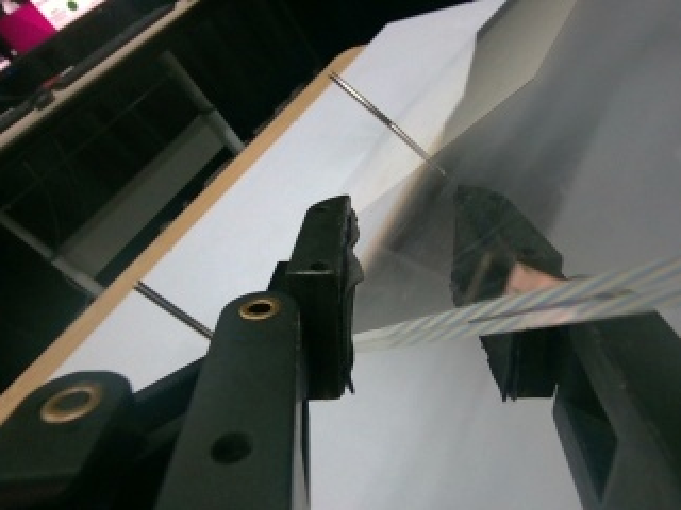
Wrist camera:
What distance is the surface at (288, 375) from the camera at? about 6.5 centimetres
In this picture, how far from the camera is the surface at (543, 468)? about 15.7 centimetres
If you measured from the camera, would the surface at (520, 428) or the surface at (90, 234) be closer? the surface at (520, 428)
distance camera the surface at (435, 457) about 18.1 centimetres
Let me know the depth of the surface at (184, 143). about 177.5 centimetres
